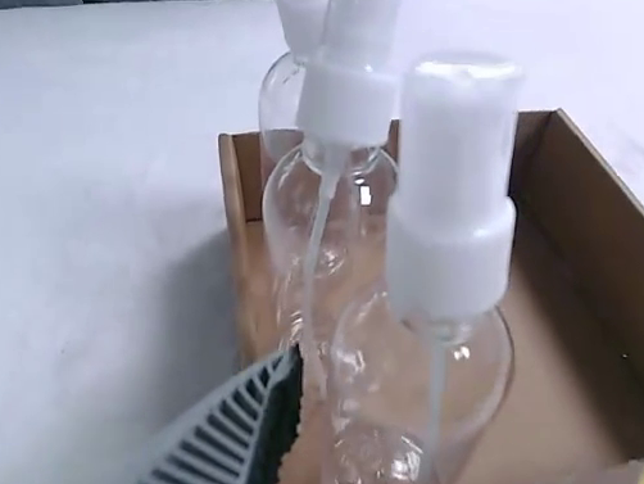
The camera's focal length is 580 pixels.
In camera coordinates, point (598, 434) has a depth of 0.20 m.
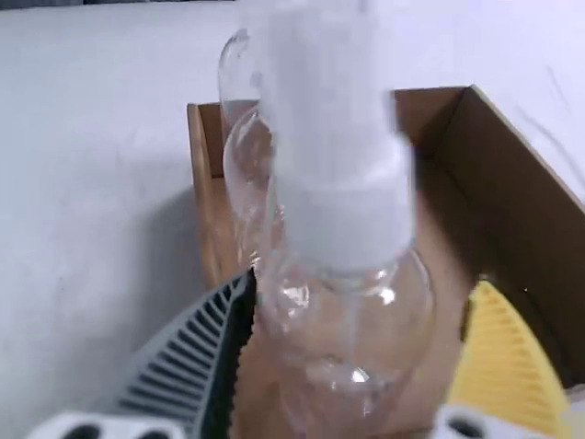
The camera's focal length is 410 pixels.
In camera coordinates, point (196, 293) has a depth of 0.20 m.
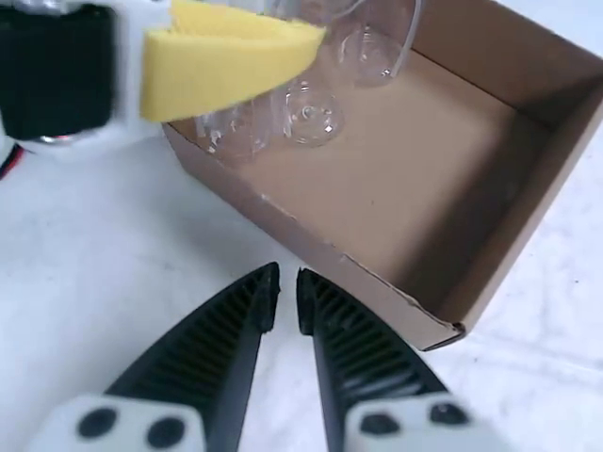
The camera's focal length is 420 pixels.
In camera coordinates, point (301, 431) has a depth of 0.19 m.
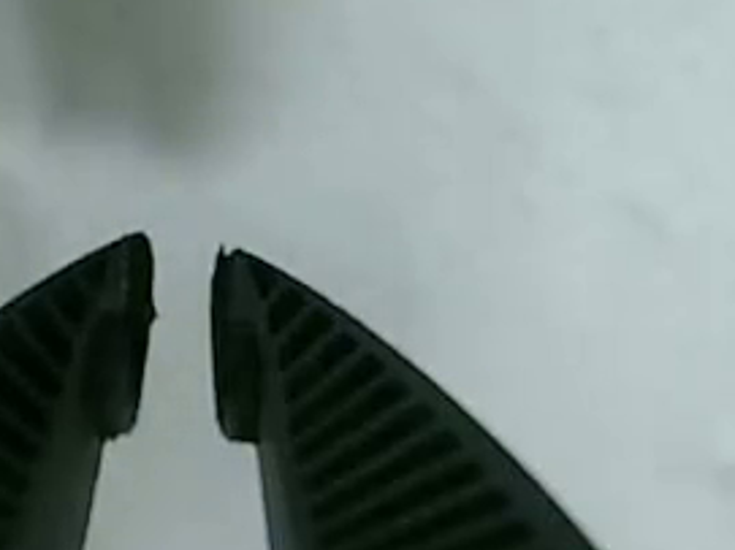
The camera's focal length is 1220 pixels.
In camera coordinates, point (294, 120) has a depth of 0.13 m.
